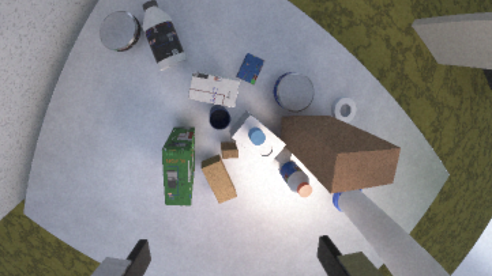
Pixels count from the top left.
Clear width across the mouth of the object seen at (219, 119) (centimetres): 3.8
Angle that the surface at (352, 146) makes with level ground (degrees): 88
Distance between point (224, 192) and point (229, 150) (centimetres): 10.5
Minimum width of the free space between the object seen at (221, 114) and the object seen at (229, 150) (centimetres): 4.6
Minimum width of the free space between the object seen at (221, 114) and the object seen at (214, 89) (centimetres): 1.9
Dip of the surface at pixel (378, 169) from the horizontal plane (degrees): 0
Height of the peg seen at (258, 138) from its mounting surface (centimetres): 2.9
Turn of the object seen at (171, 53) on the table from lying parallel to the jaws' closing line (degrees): 70
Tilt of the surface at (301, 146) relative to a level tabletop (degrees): 90
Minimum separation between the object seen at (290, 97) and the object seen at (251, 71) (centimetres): 4.3
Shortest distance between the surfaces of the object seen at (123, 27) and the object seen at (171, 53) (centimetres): 1.1
